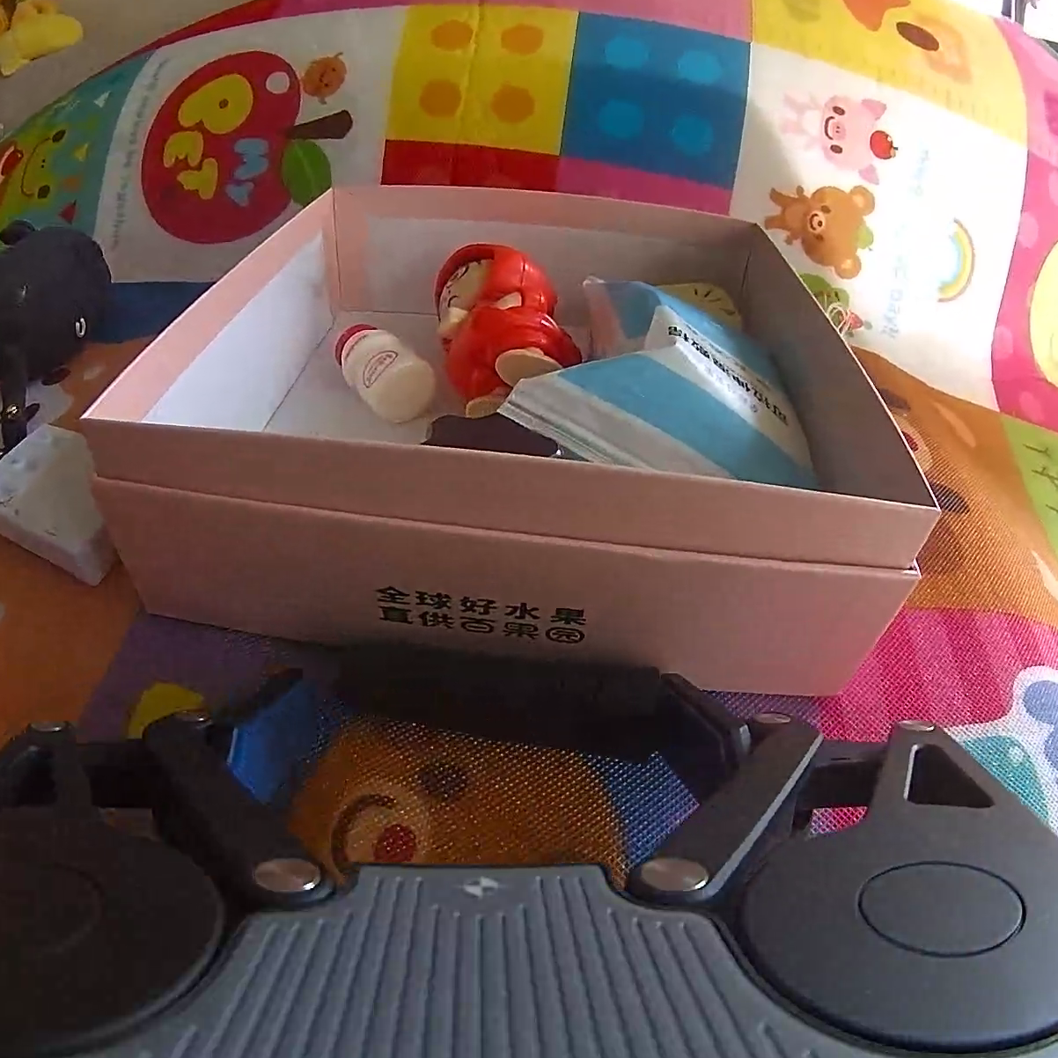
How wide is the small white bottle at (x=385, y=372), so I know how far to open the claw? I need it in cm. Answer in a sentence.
To grasp the small white bottle at (x=385, y=372), the gripper must open about 2.6 centimeters.

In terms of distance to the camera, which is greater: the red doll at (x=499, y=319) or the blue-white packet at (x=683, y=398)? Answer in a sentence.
Out of the red doll at (x=499, y=319) and the blue-white packet at (x=683, y=398), the one further from the camera is the red doll.

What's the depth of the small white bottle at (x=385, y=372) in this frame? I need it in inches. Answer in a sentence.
In camera coordinates, the small white bottle at (x=385, y=372) has a depth of 8.9 inches.

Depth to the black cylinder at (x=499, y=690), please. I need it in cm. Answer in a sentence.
The black cylinder at (x=499, y=690) lies at roughly 14.0 centimeters from the camera.

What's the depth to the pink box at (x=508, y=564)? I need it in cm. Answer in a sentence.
Relative to the camera, the pink box at (x=508, y=564) sits at a depth of 13.6 centimeters.

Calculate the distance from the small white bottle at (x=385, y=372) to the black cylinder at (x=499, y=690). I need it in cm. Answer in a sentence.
From the small white bottle at (x=385, y=372) to the black cylinder at (x=499, y=690) it is 12.9 centimeters.

